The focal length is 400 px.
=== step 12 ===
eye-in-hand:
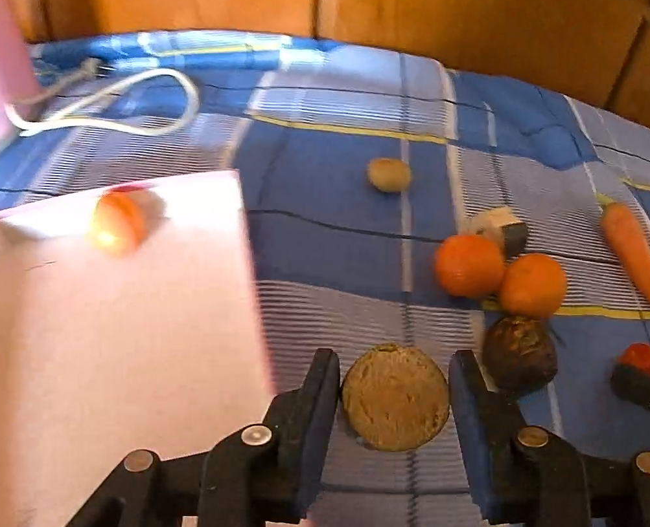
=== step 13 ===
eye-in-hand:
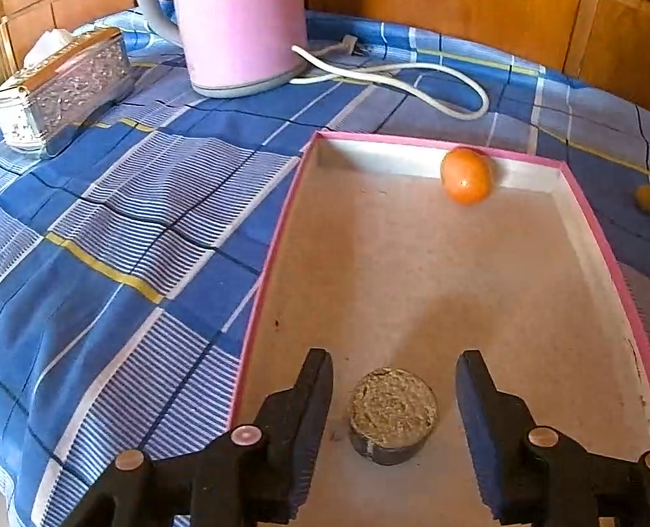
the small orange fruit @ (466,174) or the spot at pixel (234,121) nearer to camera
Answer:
the small orange fruit @ (466,174)
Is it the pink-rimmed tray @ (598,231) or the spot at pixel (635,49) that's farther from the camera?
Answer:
the spot at pixel (635,49)
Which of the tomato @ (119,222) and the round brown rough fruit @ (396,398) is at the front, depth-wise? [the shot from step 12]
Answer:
the round brown rough fruit
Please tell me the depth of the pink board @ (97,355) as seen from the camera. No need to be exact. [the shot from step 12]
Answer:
185 millimetres
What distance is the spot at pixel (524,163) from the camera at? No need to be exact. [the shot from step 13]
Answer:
260 millimetres
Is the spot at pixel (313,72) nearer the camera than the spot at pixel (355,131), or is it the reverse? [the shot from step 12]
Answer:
the spot at pixel (355,131)
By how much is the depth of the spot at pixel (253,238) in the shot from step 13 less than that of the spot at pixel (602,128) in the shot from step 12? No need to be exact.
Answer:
95 millimetres
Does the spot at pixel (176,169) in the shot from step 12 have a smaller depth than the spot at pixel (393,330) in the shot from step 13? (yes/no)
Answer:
no
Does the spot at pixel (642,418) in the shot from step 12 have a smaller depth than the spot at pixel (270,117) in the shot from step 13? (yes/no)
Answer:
yes
